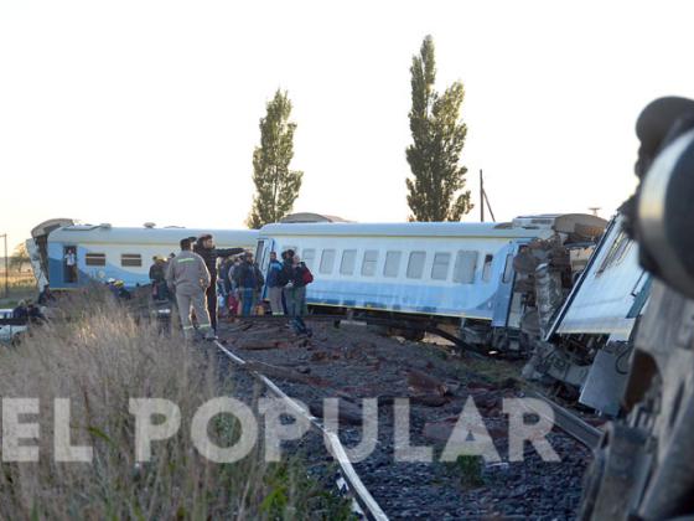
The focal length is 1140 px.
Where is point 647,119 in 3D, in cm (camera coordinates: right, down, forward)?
(84, -40, 317)

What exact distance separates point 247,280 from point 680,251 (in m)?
26.6

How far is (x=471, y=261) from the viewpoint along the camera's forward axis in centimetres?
2593

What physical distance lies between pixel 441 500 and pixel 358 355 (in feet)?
37.5

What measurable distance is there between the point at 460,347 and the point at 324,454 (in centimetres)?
1679

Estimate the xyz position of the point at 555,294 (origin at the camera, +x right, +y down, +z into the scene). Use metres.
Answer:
(3.15, 0.51, 17.06)

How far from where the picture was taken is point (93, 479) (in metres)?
6.16

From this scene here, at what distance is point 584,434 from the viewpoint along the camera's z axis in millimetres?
9023

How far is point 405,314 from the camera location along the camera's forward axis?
28.7 metres

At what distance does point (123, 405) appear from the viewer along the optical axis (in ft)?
26.1

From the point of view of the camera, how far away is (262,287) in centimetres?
3199

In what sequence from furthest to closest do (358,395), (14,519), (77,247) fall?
1. (77,247)
2. (358,395)
3. (14,519)

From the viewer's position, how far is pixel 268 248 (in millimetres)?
35676

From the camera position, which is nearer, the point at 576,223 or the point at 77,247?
the point at 576,223

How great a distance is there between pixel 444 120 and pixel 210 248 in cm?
3600

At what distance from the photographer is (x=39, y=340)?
1257cm

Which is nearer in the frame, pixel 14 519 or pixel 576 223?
pixel 14 519

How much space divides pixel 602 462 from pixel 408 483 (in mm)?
4450

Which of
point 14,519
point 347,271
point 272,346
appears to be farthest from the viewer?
point 347,271

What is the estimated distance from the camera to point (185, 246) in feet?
60.8

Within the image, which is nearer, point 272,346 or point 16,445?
point 16,445

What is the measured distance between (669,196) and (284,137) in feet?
204

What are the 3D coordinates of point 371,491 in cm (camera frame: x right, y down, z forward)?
(15, 144, 713)
